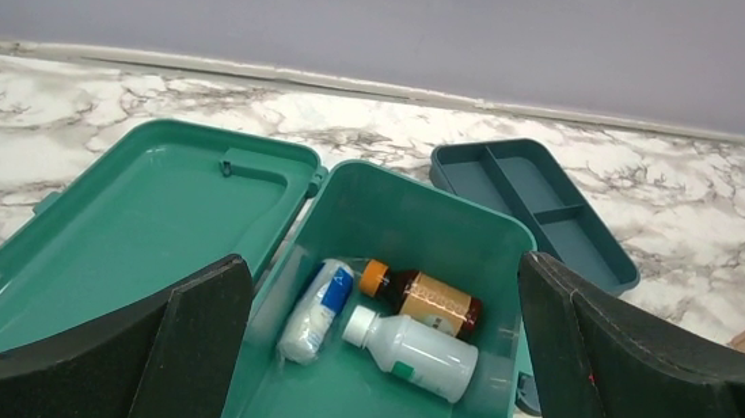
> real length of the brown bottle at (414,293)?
3.8 inches
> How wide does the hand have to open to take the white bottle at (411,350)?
1.6 inches
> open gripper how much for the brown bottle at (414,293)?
1.3 inches
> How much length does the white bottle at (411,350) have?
3.9 inches
